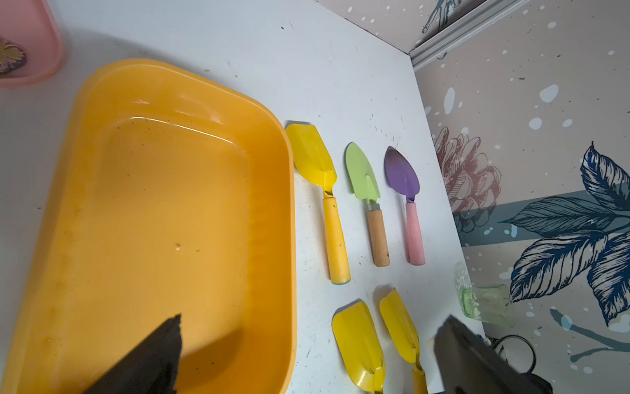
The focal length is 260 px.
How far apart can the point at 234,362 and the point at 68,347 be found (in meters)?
0.12

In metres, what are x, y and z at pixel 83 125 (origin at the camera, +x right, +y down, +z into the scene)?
(-0.143, -0.042, 0.158)

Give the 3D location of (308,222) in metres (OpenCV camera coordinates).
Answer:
(-0.009, 0.030, 0.342)

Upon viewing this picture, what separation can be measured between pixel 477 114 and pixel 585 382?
0.58 metres

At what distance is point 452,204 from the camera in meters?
0.73

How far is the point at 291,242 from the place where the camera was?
23.2 cm

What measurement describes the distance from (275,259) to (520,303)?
68.0cm

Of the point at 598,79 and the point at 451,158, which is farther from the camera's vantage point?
the point at 451,158

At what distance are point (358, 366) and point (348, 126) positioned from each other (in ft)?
1.06

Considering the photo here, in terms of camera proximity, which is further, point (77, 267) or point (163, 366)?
point (77, 267)

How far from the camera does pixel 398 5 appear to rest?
57.8 centimetres

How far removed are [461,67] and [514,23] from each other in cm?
13.0

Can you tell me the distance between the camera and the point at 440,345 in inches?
3.90

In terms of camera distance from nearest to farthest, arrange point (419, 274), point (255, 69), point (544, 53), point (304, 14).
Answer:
1. point (255, 69)
2. point (304, 14)
3. point (419, 274)
4. point (544, 53)

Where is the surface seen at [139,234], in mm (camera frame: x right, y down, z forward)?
(-143, 28, 214)

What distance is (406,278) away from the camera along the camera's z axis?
1.514 feet

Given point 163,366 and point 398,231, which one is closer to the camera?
point 163,366

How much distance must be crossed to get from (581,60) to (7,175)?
33.71 inches

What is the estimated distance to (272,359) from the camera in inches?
8.70

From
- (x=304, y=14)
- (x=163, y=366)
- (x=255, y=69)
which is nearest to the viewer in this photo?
(x=163, y=366)

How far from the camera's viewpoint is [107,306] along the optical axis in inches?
7.63

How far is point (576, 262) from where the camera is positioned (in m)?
0.56

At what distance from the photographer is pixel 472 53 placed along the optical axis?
65.5 centimetres
